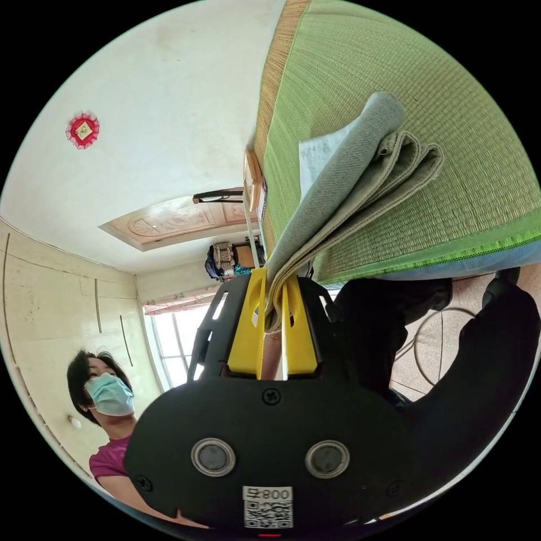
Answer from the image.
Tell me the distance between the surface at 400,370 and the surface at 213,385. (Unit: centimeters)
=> 114.7 centimeters
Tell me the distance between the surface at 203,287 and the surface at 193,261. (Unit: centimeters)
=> 75.7 centimeters
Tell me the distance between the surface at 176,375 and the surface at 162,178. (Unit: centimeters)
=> 540.6 centimeters
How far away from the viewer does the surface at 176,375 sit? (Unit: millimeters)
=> 4013 millimeters
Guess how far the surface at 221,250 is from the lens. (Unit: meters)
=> 3.217 meters
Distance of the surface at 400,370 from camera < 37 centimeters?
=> no
